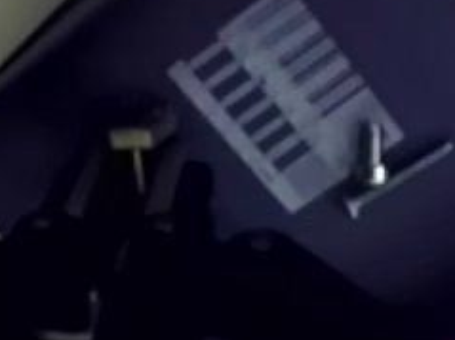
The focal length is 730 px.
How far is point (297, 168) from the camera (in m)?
0.184
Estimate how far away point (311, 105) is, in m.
0.177
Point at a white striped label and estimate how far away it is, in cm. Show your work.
Location: (280, 90)
Opposite edges: (230, 145), (346, 55)
Size in the image = sqrt((346 - 230)**2 + (145 - 55)**2) = 147 px
True size ~ 3.6 cm
Distance = focal length * true size / size in the image = 730 * 3.6 / 147 = 17.9 cm
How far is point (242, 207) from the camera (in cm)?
18.8
